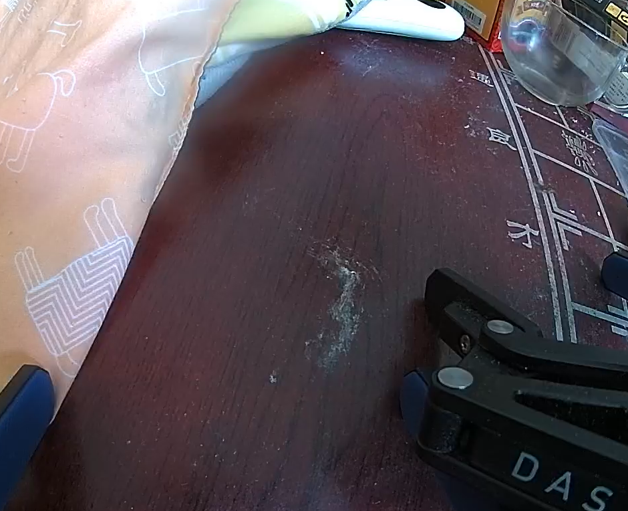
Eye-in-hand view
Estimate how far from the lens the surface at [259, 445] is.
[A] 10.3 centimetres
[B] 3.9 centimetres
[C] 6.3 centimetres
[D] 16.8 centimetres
[A]
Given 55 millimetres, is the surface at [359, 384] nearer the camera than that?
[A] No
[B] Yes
[A]
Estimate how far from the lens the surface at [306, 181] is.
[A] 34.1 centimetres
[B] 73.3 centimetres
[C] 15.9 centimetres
[C]
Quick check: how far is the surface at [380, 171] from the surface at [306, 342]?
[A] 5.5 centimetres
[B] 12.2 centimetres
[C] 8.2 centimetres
[C]
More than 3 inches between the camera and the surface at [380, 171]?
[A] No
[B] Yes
[B]
